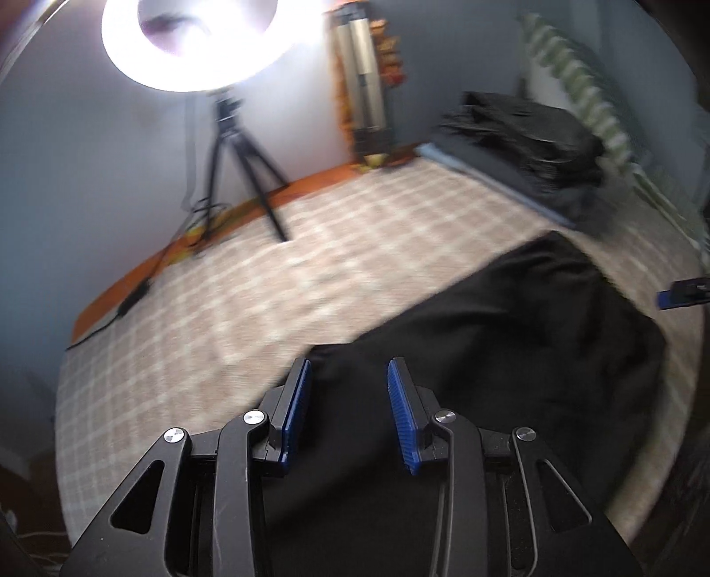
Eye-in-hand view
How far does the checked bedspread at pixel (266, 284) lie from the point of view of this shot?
approx. 271 mm
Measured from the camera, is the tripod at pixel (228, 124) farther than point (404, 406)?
yep
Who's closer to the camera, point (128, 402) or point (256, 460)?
point (256, 460)
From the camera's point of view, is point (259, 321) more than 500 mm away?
nope
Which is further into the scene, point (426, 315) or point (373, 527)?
point (426, 315)
